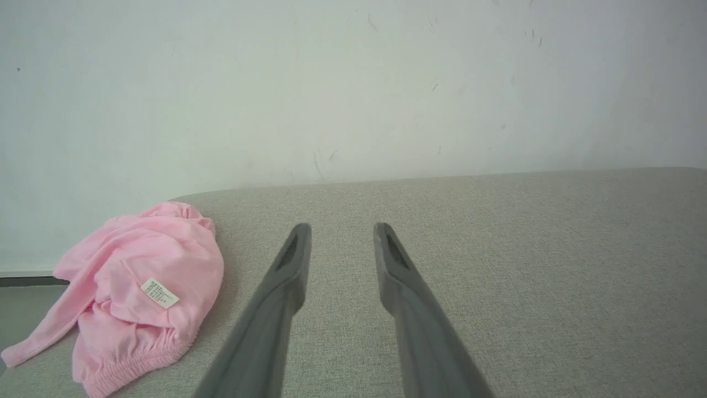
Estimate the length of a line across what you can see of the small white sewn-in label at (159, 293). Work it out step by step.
Actual size ≈ 2.8 cm
Endpoints: (145, 282), (173, 304)
Size in the image = √((173 − 145)² + (304 − 282)²) = 36 px
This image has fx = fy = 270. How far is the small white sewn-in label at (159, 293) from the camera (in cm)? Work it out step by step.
Distance from the camera = focal length × actual size / size in the image = 270 × 2.8 / 36 = 21.0 cm
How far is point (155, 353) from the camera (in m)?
0.212
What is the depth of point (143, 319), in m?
0.214
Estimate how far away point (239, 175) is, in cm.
60.7
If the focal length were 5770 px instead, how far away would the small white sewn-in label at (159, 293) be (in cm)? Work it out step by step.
Distance from the camera = focal length × actual size / size in the image = 5770 × 2.8 / 36 = 448.8 cm
